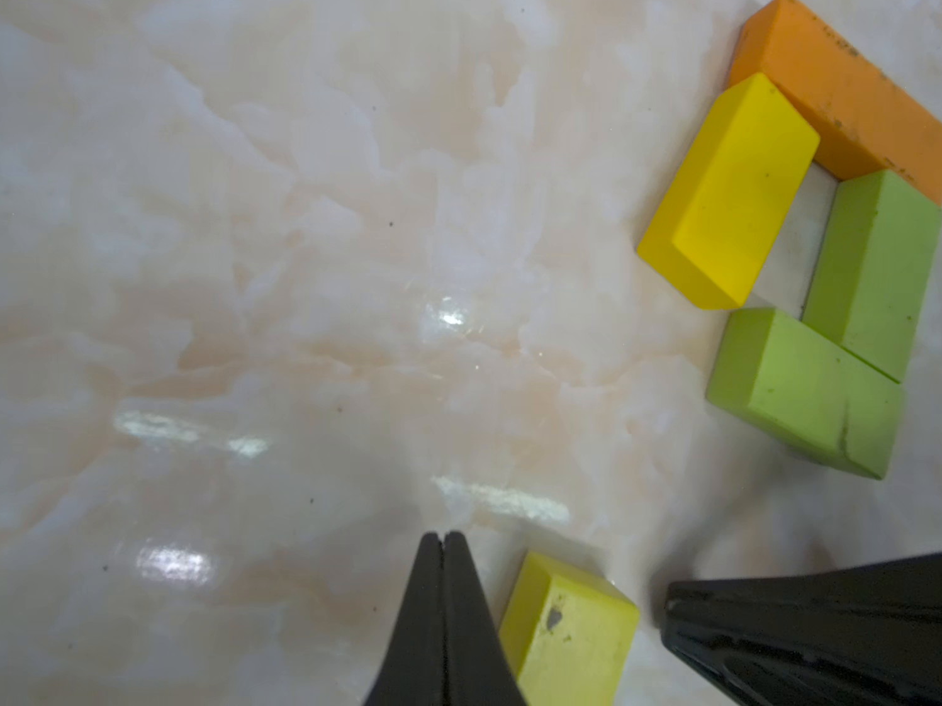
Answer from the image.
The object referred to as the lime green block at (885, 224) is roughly 6 centimetres long.
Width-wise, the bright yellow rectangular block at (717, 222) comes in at 3 centimetres.
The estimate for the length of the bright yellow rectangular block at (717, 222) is 6 centimetres.
